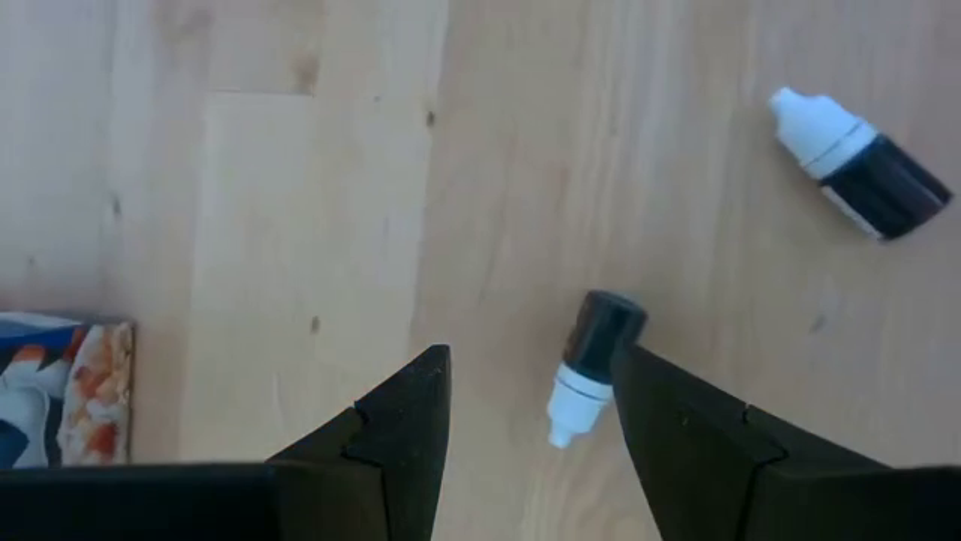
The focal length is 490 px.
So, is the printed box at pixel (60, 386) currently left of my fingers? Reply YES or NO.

YES

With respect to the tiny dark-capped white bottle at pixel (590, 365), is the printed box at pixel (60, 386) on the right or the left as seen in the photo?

left

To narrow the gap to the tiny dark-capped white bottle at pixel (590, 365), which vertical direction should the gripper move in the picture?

down

